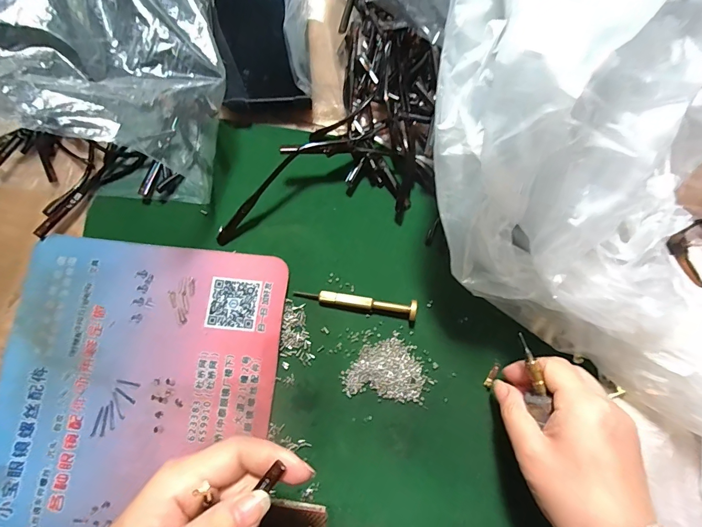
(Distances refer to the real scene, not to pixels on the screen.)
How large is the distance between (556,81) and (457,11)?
80 mm

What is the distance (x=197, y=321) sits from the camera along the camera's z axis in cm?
29.5

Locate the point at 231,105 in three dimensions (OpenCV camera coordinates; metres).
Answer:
(-0.098, -0.129, 0.318)

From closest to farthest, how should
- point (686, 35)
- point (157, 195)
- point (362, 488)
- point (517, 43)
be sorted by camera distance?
1. point (517, 43)
2. point (686, 35)
3. point (362, 488)
4. point (157, 195)

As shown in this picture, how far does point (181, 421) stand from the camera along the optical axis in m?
0.284

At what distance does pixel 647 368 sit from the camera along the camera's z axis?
25.8 centimetres

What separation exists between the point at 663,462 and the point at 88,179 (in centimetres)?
47.4

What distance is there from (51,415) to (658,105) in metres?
0.414

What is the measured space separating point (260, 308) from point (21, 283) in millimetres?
185

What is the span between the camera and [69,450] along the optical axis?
277 mm

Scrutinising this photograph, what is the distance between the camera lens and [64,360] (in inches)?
11.39

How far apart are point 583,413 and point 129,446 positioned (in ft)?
0.974

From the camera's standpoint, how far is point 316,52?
1.046 ft

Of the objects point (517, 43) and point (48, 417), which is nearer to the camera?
point (517, 43)

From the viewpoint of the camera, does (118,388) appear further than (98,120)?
Yes

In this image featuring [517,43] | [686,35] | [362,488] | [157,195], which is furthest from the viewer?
[157,195]

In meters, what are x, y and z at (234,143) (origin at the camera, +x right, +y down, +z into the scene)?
(-0.096, -0.099, 0.323)

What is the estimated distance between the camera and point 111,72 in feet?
0.806

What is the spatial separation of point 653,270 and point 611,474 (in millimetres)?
110

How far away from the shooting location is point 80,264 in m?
0.301

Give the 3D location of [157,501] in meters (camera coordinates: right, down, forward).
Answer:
(-0.092, 0.113, 0.184)

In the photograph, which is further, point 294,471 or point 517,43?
point 294,471

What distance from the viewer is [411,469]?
0.283m
